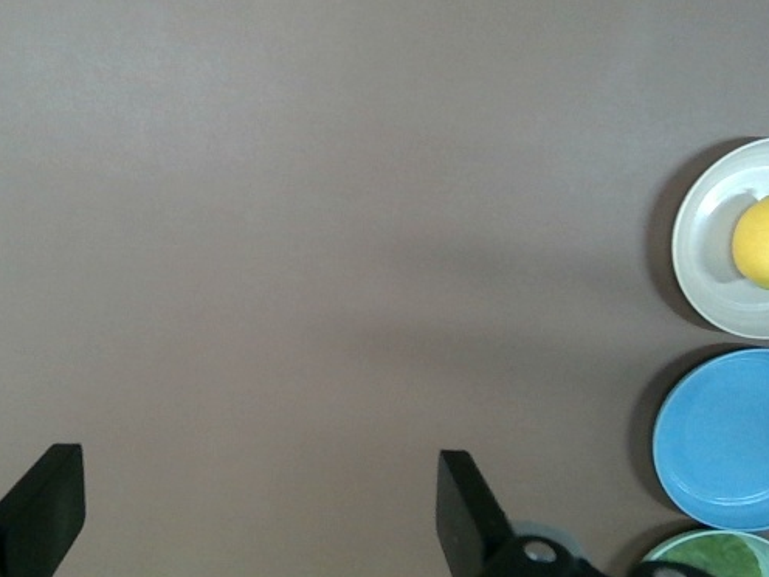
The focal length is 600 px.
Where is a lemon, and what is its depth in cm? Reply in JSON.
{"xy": [763, 239], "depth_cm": 54.5}
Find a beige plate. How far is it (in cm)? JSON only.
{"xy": [701, 253], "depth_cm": 58.5}
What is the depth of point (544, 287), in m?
0.61
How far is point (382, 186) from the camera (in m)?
0.60
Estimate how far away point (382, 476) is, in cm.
63.5
